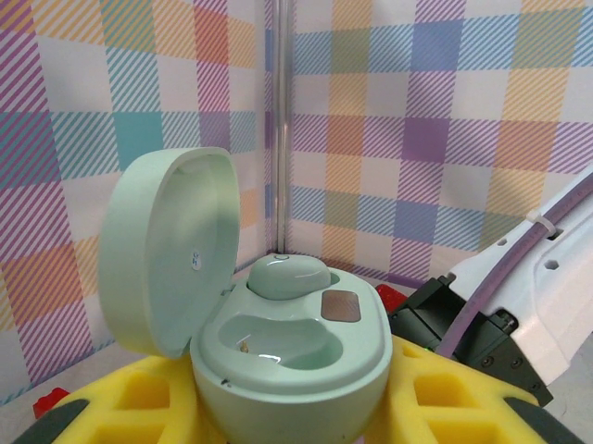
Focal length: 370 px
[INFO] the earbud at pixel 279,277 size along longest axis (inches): 0.8
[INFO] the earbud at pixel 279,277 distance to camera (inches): 3.4
